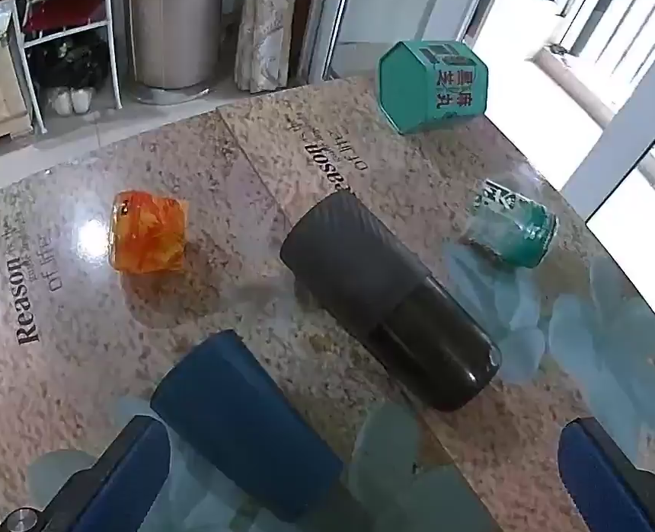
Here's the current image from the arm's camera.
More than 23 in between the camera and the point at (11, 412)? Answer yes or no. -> no
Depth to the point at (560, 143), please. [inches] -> 76.6 in
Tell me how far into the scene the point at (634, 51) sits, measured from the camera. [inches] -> 78.3 in
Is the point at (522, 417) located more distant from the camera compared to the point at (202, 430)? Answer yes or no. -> yes
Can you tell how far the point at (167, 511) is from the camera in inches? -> 10.9 in
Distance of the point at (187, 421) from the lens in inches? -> 10.2 in
